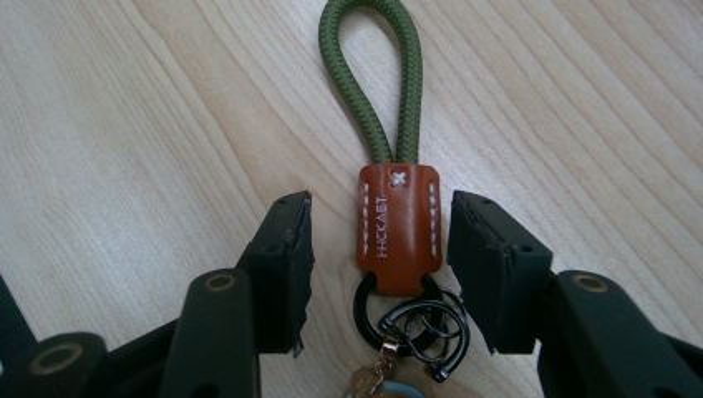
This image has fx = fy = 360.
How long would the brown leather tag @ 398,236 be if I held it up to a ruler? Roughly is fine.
0.04 meters
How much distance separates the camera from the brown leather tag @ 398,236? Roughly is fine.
0.11 meters
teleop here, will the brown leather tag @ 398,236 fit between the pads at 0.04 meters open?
yes
